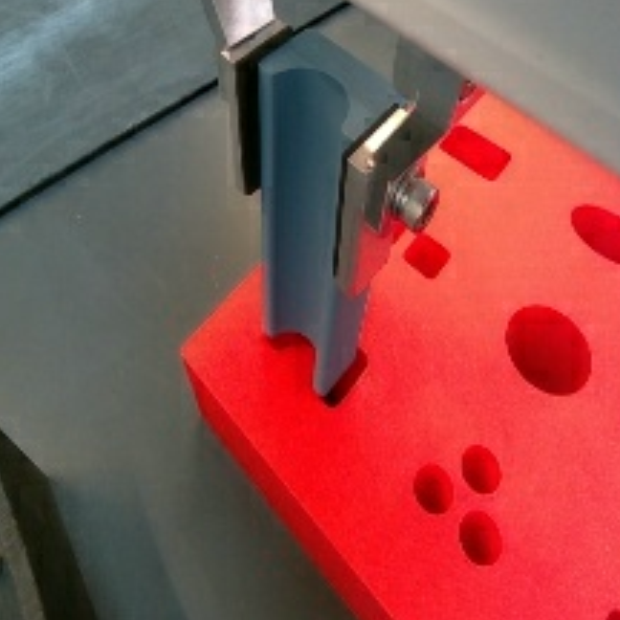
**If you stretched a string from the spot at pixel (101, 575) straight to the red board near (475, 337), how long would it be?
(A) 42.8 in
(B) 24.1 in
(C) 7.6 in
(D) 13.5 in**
(C)

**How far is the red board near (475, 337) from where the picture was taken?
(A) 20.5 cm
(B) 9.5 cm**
(A)

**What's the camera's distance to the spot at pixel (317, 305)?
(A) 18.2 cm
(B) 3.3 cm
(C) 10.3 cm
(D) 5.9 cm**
(A)

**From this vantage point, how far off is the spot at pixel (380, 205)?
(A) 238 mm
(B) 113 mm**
(B)

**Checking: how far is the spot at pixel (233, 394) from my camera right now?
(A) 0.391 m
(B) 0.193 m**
(B)

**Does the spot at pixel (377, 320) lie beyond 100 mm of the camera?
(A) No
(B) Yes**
(B)

